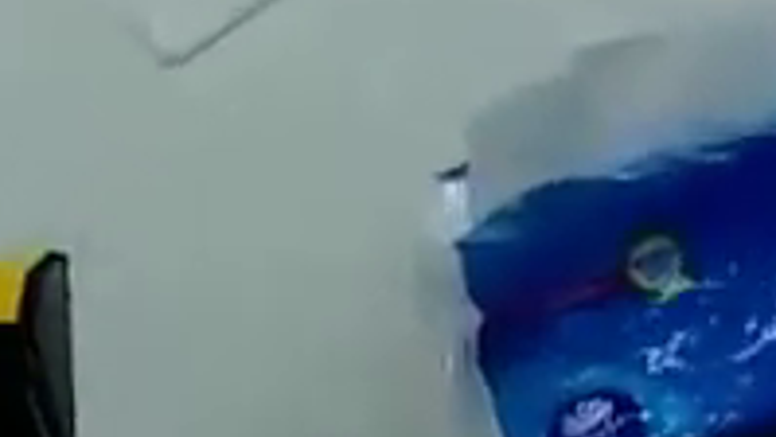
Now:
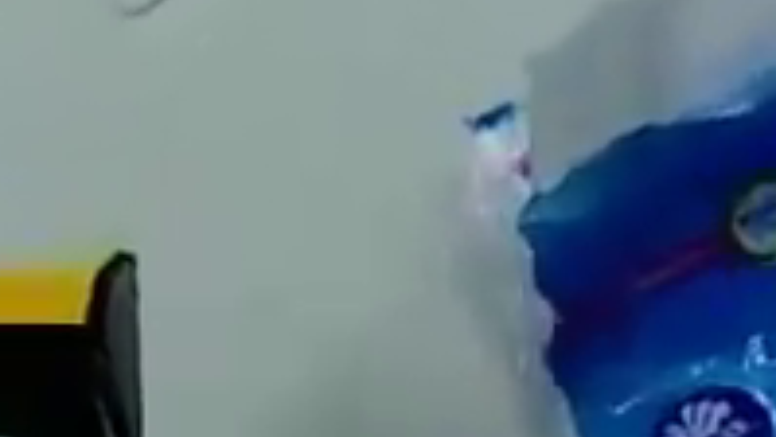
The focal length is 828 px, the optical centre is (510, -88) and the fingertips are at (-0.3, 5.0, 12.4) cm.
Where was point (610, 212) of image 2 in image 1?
[532, 244]
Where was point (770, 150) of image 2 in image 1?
[663, 210]
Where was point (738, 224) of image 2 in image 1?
[633, 265]
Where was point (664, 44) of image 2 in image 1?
[583, 119]
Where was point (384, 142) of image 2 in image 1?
[363, 186]
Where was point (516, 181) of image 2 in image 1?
[470, 222]
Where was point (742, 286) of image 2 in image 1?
[635, 314]
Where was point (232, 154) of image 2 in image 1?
[238, 185]
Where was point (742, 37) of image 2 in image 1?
[647, 118]
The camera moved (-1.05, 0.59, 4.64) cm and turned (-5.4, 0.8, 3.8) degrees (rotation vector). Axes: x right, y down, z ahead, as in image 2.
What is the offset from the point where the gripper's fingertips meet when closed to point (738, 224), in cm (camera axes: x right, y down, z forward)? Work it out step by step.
Same point in image 1: (633, 265)
Lens distortion: large, but it mostly cancels out here
Corrected for the turn = (633, 265) rotated by (5.4, -0.8, -3.8) degrees = (637, 167)
Disparity in x = 637 − 738 = -101 px
Pixels from centre = 637 − 510 = 127 px
Depth = (focal length × move right − pixels from centre × move ahead) / disparity = (828 × (-1.05) − 127 × 4.64) / (-101) = (-869.4 − 589.28) / (-101) = -1458.68 / (-101) = 14.4 cm
Right of the camera ≈ 4.3 cm
Down from the camera ≈ 5.9 cm
Offset = (right, down, depth) − fingertips = (4.3, 5.9, 14.4) − (-0.3, 5.0, 12.4) = (4.6, 0.9, 2.0) cm
Between the fingers? no
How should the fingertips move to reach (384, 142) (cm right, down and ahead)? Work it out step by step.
Same point in image 1: (363, 186)
Lens distortion: too large to triangulate
Depth ≈ 19.1 cm
Right of the camera ≈ -3.0 cm
Down from the camera ≈ 5.5 cm
Offset = (right, down, depth) − fingertips = (-3.0, 5.5, 19.1) − (-0.3, 5.0, 12.4) = (-2.7, 0.5, 6.7) cm
Between the fingers? no
